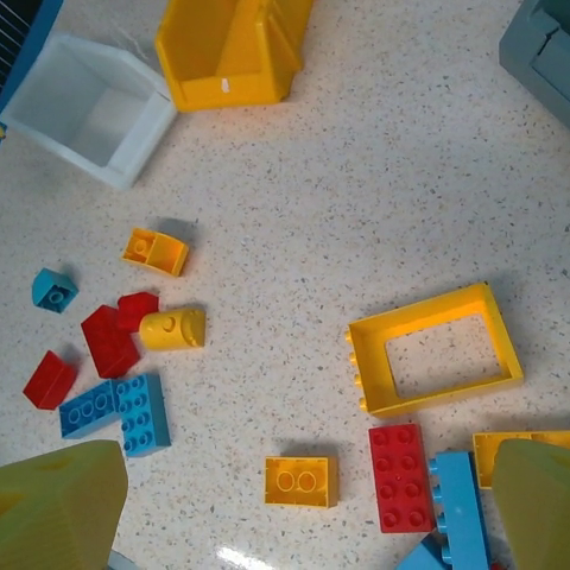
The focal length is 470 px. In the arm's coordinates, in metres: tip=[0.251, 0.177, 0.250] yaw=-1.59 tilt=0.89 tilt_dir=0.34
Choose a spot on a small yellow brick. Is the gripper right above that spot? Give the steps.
Small yellow brick: pixel (302, 481)
Going straight down, the gripper lands at: (447, 462)
Gap right in the picture ≈ -0.099 m
Gap up in the picture ≈ -0.012 m
Picture right, in the arm's axes = (cos(yaw), sin(yaw)) = (cos(-1.59), sin(-1.59)) = (-0.019, -1.000)
Picture up, in the arm's axes = (-sin(yaw), cos(yaw)) = (1.000, -0.019)
Move = gap right × picture right + gap up × picture up = -0.099 × (-0.019, -1.000) + (-0.012) × (1.000, -0.019) = (-0.010, 0.099) m
Goal = tip + move = (0.251, 0.177) + (-0.010, 0.099) = (0.241, 0.276) m
Length of the move = √((-0.010)² + 0.099²) = 0.100 m
Lined up (within 0.02 m)? 0.100 ≥ 0.02, so no
